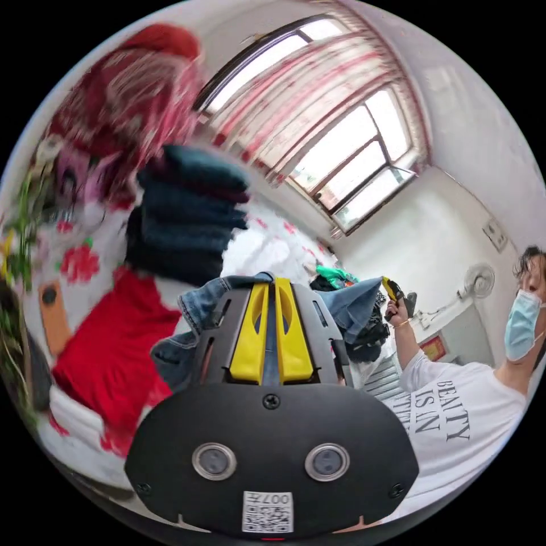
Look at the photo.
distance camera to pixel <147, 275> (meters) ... 0.377
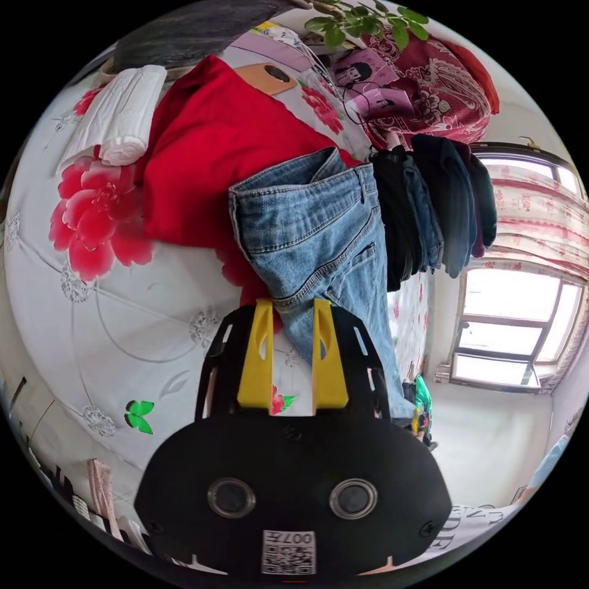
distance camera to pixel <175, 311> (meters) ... 0.114
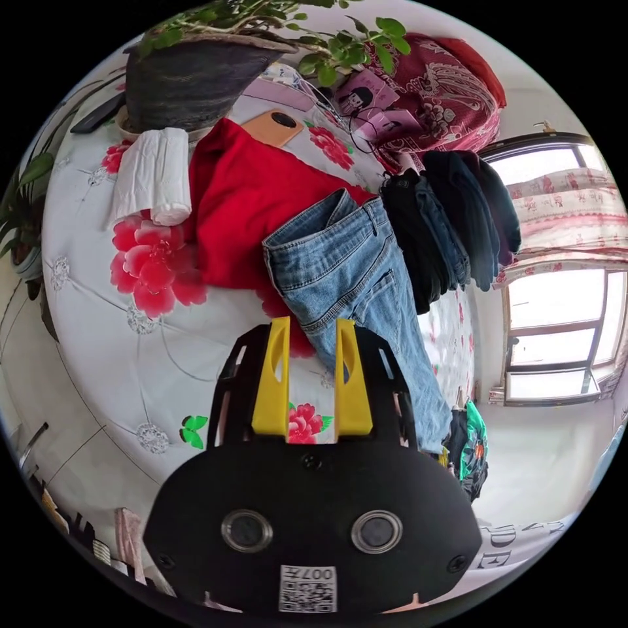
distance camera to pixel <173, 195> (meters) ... 0.112
